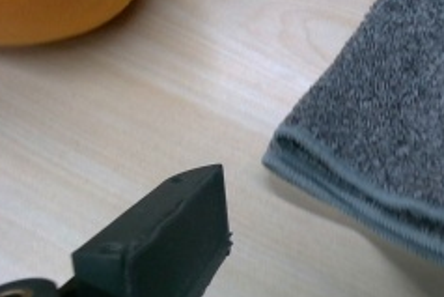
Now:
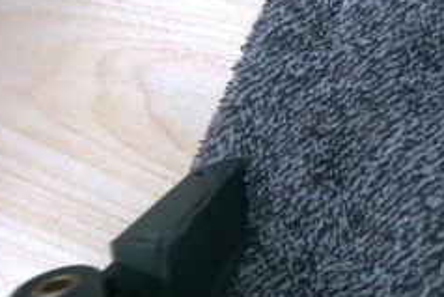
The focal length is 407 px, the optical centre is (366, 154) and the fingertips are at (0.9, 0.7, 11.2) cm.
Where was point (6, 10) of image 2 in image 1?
out of view
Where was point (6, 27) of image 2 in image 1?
out of view
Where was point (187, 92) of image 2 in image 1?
[329, 34]
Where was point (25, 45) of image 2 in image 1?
[243, 2]
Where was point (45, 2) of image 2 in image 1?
out of view
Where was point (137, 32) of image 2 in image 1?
[304, 2]
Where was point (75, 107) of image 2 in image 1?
[269, 34]
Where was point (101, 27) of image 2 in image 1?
out of view
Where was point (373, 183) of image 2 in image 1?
[432, 75]
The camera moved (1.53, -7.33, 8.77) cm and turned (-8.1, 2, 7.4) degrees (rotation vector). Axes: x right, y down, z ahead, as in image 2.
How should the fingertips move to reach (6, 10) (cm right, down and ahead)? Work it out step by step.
Same point in image 1: out of view, so can't triangulate
Estimated depth: about 12.8 cm
Right of the camera = (x - centre x) * depth / focal length = (6 - 366) * 12.8 / 407 = -11.3 cm
Down from the camera = (y - centre y) * depth / focal length = (10 - 154) * 12.8 / 407 = -4.5 cm
From the fingertips = (right, down, depth) - fingertips = (-11.3, -4.5, 12.8) - (0.9, 0.7, 11.2) = (-12.2, -5.2, 1.6) cm
Is that point where the fingertips would close? no
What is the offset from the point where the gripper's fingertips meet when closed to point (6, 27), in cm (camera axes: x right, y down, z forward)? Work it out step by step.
Same point in image 1: out of view, so can't triangulate
Estimated depth: about 12.6 cm
Right of the camera: about -11.3 cm
Down from the camera: about -4.0 cm
From the fingertips = (right, down, depth) - fingertips = (-11.3, -4.0, 12.6) - (0.9, 0.7, 11.2) = (-12.2, -4.7, 1.4) cm
Is that point where the fingertips would close? no
